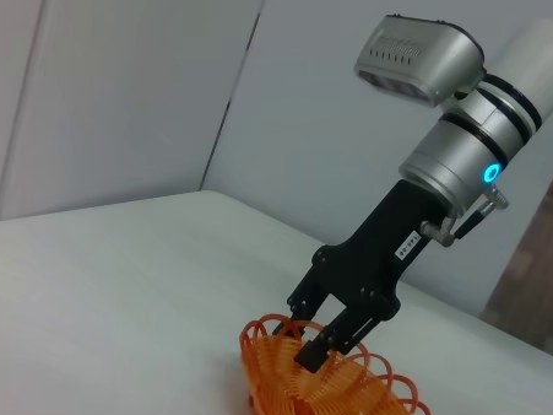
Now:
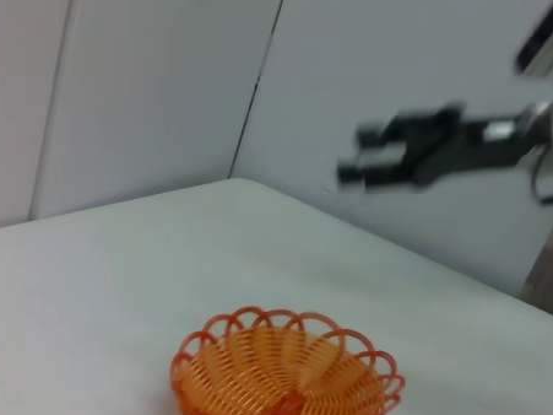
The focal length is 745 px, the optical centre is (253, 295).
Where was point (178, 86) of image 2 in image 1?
[150, 96]
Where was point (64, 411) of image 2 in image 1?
[14, 409]
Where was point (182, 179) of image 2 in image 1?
[151, 190]
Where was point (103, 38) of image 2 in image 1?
[74, 43]
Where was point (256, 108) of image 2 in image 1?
[229, 123]
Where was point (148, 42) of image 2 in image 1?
[121, 50]
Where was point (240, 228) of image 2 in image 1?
[208, 240]
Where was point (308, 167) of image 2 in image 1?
[278, 183]
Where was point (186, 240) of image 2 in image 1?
[152, 248]
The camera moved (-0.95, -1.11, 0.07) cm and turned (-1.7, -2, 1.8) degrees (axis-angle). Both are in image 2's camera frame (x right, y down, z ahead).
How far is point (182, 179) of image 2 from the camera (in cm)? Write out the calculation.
In image 1: (151, 190)
Lens distortion: small
Corrected for the turn = (151, 190) rotated by (1.7, 2, -1.8) degrees = (173, 171)
Disparity in x = 173 - 182 = -9 px, too small to triangulate
Depth ~ 84.9 cm
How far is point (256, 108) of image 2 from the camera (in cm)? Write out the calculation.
In image 1: (229, 123)
Lens distortion: small
Corrected for the turn = (229, 123) rotated by (1.7, 2, -1.8) degrees = (249, 100)
Disparity in y = 100 - 108 = -8 px, too small to triangulate
Depth ~ 93.7 cm
